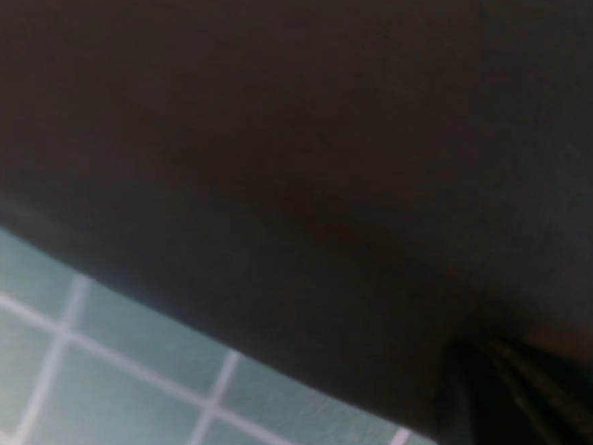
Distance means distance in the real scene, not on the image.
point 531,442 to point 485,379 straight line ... 1.3 cm
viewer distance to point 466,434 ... 8.7 cm
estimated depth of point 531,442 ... 8.6 cm
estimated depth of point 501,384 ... 9.7 cm
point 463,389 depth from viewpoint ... 9.5 cm
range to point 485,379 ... 9.7 cm
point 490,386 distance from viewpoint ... 9.6 cm
